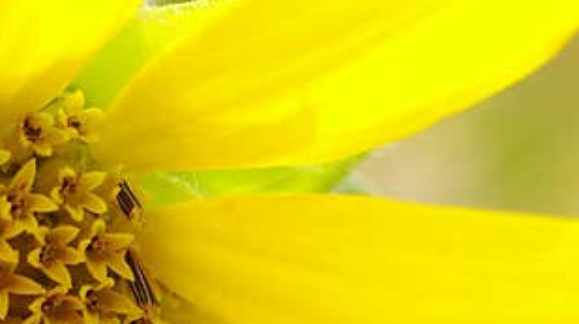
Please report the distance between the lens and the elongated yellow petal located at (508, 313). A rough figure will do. 11 centimetres.
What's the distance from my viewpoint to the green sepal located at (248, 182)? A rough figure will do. 12 centimetres.
